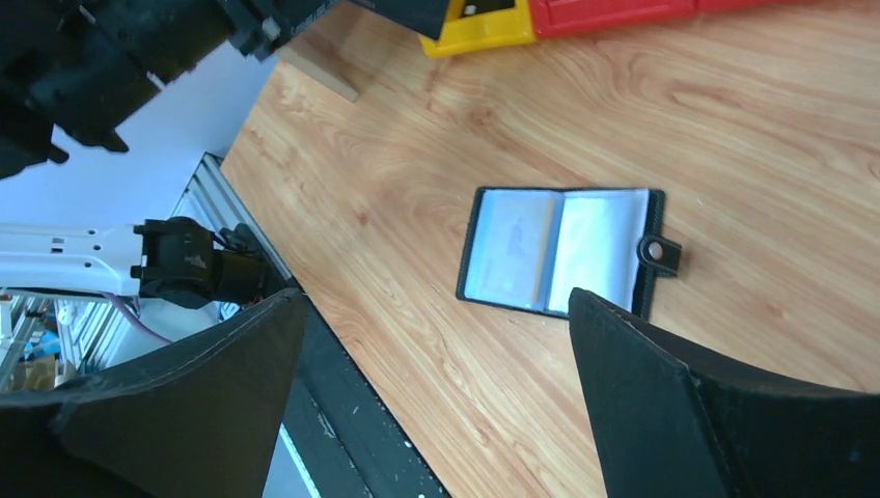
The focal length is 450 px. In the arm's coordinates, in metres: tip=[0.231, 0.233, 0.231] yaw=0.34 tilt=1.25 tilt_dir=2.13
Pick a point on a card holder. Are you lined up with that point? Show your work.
Card holder: pixel (554, 239)
Spot straight below the gripper: (600, 345)
Gap right in the picture ≈ -0.023 m
Gap up in the picture ≈ 0.082 m
Picture right, in the arm's axes = (cos(yaw), sin(yaw)) = (cos(0.34), sin(0.34)) = (0.943, 0.333)
Picture up, in the arm's axes = (-sin(yaw), cos(yaw)) = (-0.333, 0.943)
Move = gap right × picture right + gap up × picture up = -0.023 × (0.943, 0.333) + 0.082 × (-0.333, 0.943) = (-0.049, 0.070) m
New position = tip + move = (0.231, 0.233) + (-0.049, 0.070) = (0.182, 0.303) m
Distance to move = √((-0.049)² + 0.070²) = 0.085 m
Lined up (within 0.02 m)? 0.085 ≥ 0.02, so no
